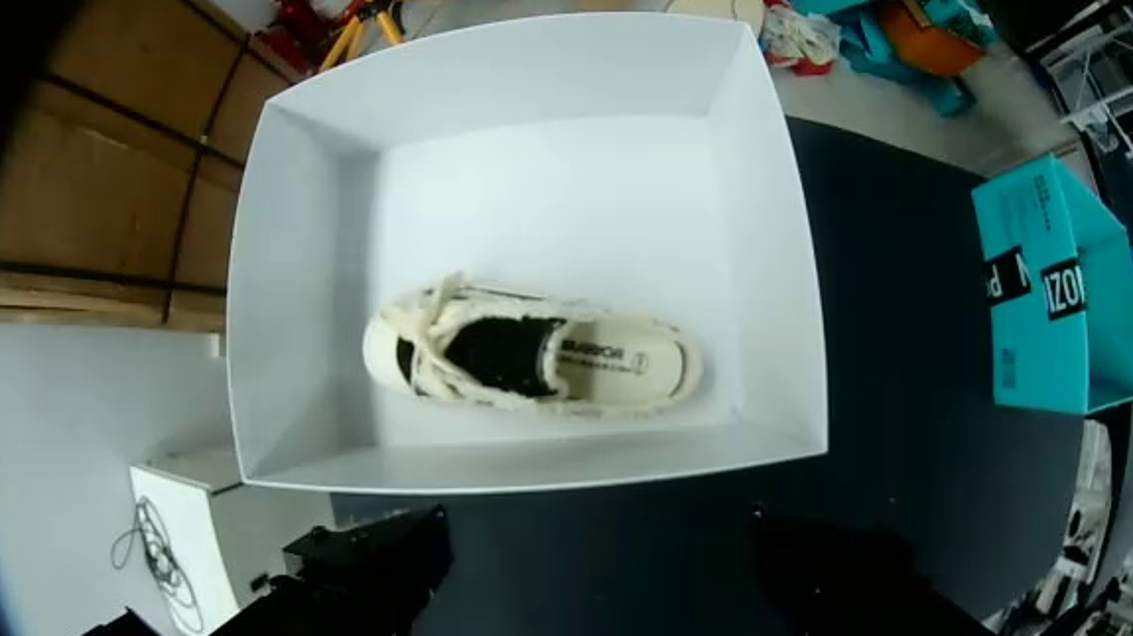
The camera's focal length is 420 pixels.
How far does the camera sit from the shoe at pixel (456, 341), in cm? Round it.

approx. 29 cm

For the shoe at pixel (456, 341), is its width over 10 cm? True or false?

false

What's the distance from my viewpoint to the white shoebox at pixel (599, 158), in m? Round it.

approx. 0.34 m

